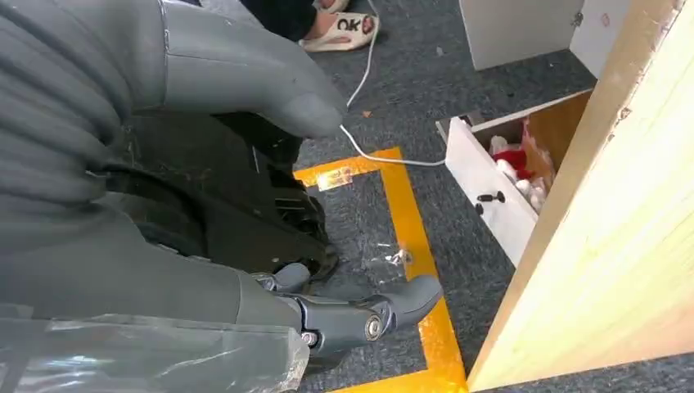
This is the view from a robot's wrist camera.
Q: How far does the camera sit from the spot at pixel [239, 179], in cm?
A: 26.8 centimetres
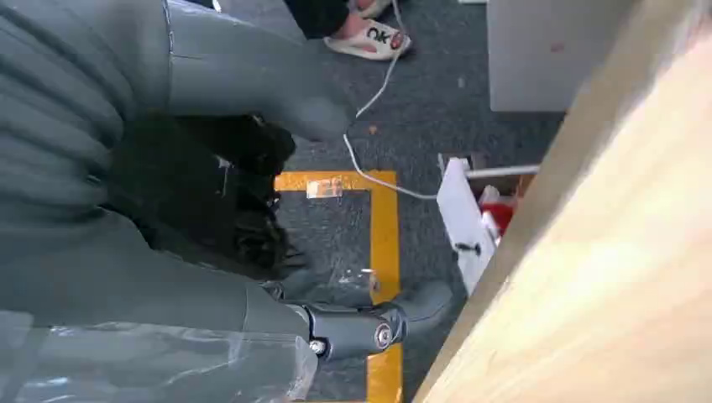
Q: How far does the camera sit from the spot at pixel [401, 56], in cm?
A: 135.5 centimetres
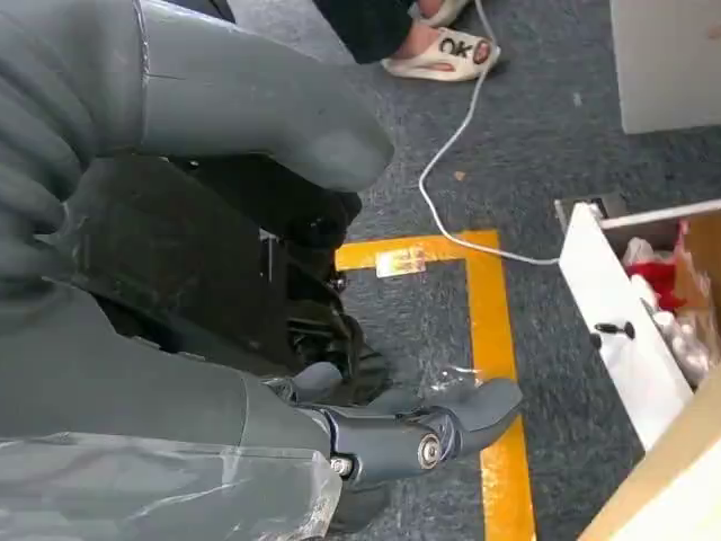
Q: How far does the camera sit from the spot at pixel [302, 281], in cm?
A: 33.7 centimetres
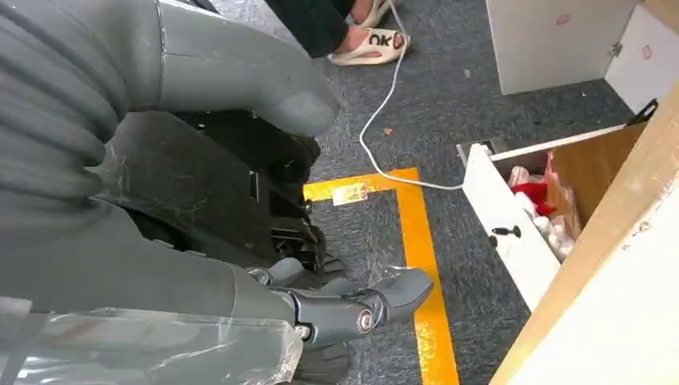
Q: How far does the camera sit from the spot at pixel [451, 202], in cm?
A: 85.1 centimetres
